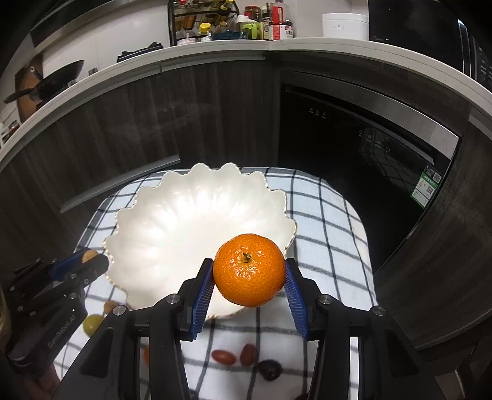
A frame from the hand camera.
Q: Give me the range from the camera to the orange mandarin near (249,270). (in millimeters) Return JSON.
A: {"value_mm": 97}
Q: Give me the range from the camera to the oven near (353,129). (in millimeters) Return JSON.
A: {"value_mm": 388}
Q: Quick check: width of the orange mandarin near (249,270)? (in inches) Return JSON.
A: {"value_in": 1.7}
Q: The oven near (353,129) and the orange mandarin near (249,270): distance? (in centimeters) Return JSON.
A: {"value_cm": 45.9}
